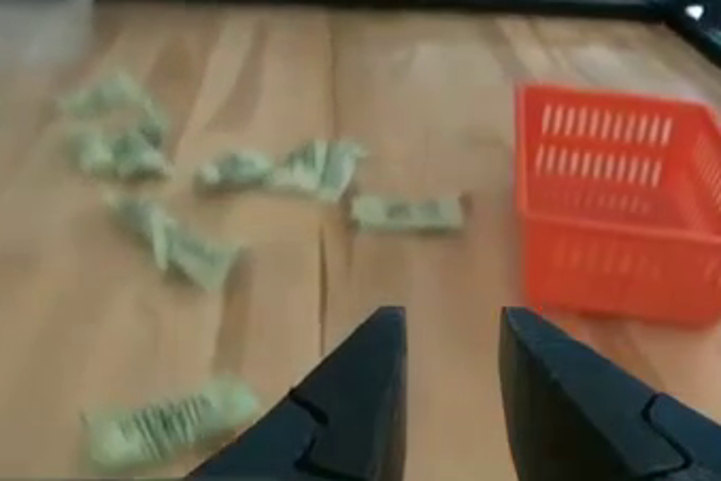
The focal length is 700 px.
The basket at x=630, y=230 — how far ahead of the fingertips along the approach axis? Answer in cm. 16.5
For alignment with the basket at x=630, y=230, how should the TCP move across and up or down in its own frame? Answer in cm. right 8.1, down 4.4
